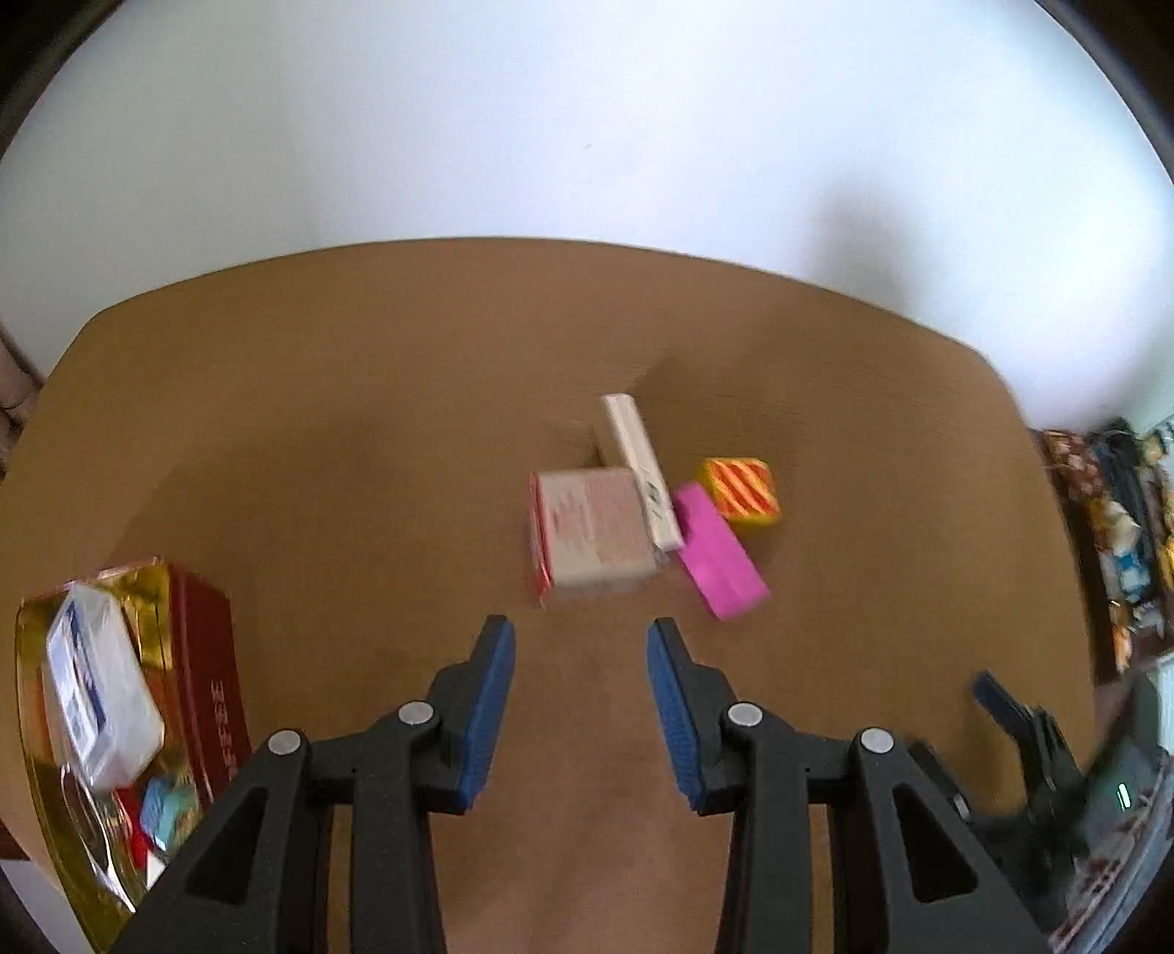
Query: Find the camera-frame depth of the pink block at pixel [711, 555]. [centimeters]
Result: Approximately 19.9 cm.
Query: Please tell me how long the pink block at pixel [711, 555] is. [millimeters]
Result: About 63 mm, I think.
